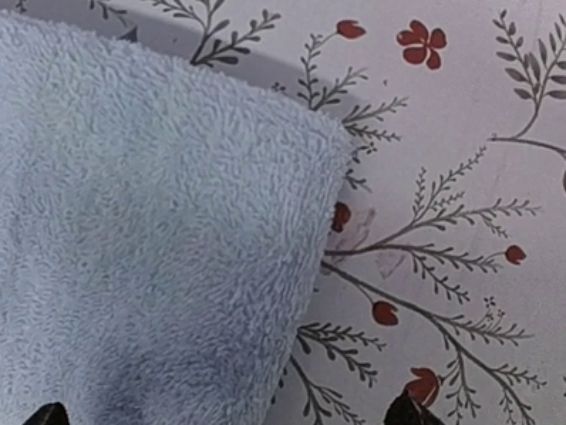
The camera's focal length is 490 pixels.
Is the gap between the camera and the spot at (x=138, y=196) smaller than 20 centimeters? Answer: Yes
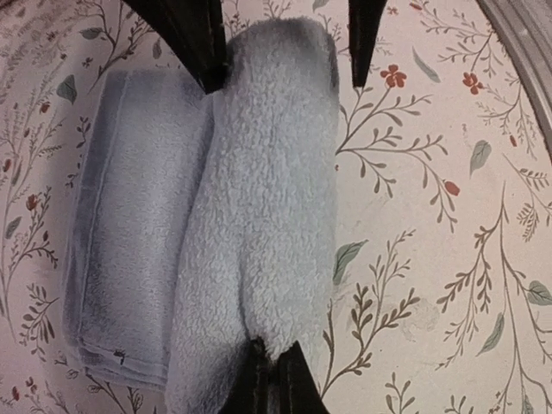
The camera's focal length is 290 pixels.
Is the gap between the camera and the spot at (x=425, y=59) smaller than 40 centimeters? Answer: Yes
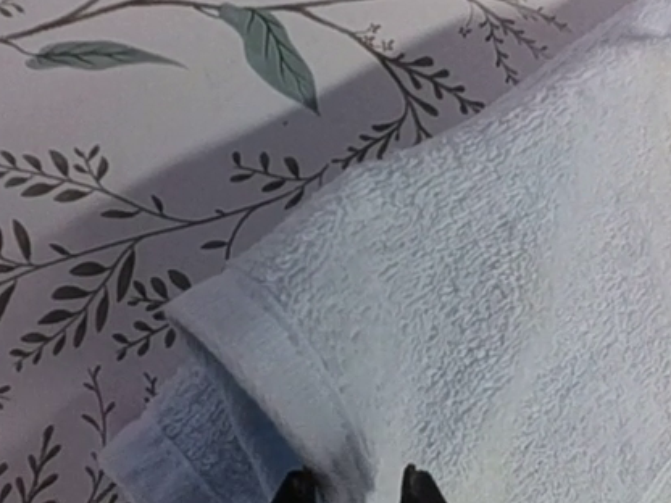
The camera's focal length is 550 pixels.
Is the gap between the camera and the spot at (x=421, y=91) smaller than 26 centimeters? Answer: Yes
